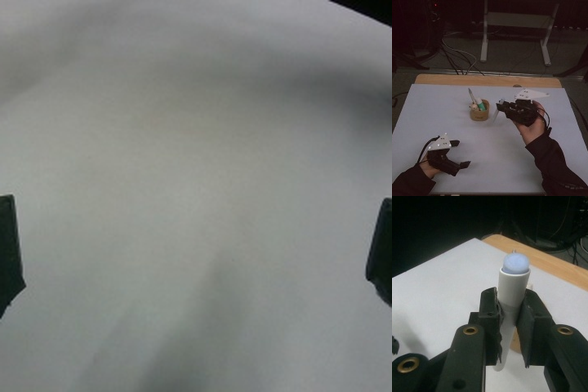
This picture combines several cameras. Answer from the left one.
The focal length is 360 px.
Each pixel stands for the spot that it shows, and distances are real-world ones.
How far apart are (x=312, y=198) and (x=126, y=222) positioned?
118mm

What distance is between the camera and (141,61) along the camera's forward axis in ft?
0.905

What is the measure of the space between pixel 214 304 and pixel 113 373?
53 millimetres

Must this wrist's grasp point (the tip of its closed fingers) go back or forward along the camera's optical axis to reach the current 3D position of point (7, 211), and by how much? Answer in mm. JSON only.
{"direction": "back", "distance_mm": 37}

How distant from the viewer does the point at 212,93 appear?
0.895ft

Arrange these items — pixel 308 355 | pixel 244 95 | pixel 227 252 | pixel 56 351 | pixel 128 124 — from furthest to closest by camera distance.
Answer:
pixel 244 95, pixel 128 124, pixel 227 252, pixel 308 355, pixel 56 351

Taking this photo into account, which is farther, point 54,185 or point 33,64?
point 33,64

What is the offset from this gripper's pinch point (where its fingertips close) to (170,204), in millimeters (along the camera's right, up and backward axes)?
(-12, 3, -77)

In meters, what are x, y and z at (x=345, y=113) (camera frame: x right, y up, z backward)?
(0.123, 0.068, -0.306)

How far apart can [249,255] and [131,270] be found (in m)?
0.061

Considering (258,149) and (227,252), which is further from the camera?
(258,149)

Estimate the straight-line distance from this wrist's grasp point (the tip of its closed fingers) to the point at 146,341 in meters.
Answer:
0.061

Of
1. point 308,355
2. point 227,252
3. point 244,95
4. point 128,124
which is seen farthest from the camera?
point 244,95

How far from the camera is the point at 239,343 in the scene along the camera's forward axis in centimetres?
15.2

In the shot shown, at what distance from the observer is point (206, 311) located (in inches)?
6.21

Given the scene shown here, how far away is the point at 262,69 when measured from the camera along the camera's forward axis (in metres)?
0.319

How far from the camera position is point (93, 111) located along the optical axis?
0.223 m

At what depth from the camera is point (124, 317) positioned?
145mm

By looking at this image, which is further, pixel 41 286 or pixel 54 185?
pixel 54 185

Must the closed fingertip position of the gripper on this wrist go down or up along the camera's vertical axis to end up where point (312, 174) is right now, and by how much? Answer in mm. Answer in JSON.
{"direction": "up", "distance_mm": 22}

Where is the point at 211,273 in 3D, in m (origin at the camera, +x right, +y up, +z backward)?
(0.007, -0.037, -0.171)

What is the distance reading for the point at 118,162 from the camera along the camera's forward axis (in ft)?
0.657

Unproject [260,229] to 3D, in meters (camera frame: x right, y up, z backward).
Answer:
(0.035, -0.018, -0.198)

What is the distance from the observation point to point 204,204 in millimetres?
198

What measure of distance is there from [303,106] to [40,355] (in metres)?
0.258

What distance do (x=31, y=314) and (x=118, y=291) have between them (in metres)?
0.036

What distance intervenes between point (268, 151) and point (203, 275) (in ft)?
0.366
